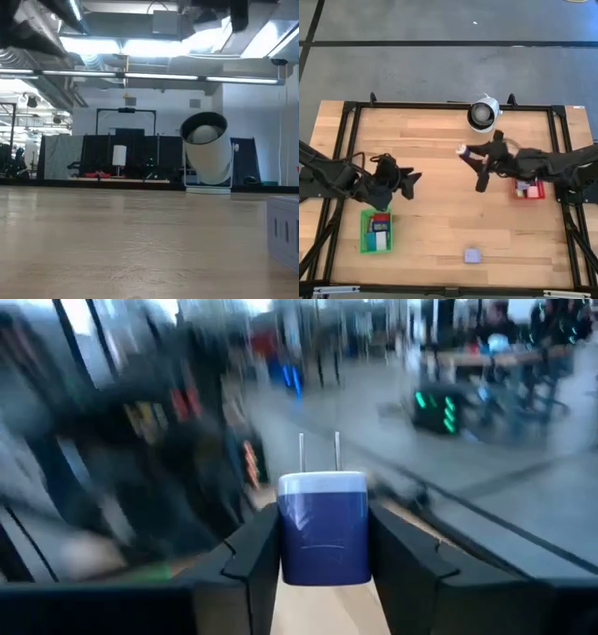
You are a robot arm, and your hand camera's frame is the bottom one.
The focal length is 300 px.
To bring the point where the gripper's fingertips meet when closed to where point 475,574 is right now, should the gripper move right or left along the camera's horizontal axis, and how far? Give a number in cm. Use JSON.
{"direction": "right", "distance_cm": 2.4}

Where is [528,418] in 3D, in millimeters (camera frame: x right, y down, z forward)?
(2295, -479, 3004)

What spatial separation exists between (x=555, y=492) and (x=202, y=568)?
2.79m

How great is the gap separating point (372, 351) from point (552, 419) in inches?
92.27

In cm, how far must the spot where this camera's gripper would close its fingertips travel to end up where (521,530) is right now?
221.9

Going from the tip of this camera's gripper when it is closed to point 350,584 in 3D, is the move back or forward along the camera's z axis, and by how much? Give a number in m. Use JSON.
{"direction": "back", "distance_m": 0.019}

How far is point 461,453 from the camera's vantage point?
285.5 centimetres

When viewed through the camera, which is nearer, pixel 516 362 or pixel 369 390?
pixel 516 362

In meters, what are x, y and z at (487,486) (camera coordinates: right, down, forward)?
(1.454, 0.156, 2.324)

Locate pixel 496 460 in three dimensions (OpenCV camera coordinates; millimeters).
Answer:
(1765, -53, 2685)

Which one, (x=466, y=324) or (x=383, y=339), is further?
(x=383, y=339)

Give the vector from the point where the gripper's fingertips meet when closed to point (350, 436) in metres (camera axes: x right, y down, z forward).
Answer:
(0.604, -0.363, 3.465)

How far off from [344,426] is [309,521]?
12.768ft

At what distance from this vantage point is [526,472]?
244.2 cm

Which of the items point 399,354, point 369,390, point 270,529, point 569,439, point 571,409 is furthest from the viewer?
point 369,390

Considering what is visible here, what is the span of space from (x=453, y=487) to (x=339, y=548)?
2.56 metres

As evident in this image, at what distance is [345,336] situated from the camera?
4325mm

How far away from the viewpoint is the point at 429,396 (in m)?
3.37

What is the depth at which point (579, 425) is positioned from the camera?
2.97m

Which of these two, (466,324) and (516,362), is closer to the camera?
(516,362)

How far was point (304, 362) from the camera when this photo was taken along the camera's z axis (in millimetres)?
4473

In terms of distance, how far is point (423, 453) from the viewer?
2.95 m

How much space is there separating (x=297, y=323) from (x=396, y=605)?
4.61m

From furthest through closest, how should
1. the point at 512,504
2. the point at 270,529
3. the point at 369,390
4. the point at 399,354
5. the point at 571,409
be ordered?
1. the point at 369,390
2. the point at 399,354
3. the point at 571,409
4. the point at 512,504
5. the point at 270,529

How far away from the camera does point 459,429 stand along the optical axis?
325.4 cm

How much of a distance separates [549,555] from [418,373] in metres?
2.66

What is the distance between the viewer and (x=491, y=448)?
288.9 cm
